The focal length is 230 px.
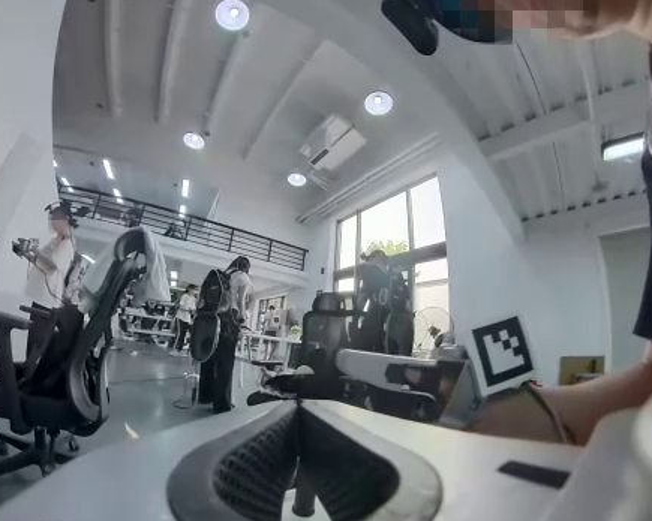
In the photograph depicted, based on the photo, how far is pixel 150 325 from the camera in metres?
4.328

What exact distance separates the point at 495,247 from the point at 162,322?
690.8 centimetres

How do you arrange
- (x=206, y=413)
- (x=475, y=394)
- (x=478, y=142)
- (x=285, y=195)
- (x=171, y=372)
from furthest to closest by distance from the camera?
(x=285, y=195), (x=171, y=372), (x=478, y=142), (x=206, y=413), (x=475, y=394)

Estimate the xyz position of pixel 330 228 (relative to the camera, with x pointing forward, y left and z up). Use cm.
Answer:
(636.9, -13.3, 90.8)

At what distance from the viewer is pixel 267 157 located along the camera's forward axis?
6064 mm

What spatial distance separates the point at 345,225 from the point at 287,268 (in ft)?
6.700

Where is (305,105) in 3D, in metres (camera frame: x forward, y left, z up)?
(4.671, 0.384, 3.544)

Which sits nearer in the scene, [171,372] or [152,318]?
[171,372]

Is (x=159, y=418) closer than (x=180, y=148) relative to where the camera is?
Yes

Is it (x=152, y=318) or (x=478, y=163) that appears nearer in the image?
(x=478, y=163)

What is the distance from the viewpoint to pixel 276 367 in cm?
132.1

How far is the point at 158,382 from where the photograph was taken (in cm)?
191.7

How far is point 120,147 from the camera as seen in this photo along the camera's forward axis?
417.7cm

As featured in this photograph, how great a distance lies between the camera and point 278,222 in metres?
6.635

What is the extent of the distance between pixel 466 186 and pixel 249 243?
509.9cm

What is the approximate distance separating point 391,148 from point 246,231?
417.1 cm

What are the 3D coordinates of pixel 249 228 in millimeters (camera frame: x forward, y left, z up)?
(6101, 2126, 939)

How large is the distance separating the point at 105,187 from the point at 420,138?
26.286 ft

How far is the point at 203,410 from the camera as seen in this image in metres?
1.529

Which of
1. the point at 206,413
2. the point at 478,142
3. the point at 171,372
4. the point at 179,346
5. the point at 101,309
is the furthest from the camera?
the point at 179,346

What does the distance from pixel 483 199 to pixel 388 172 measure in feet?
7.523

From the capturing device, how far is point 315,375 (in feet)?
3.990

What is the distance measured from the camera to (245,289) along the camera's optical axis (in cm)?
196.8
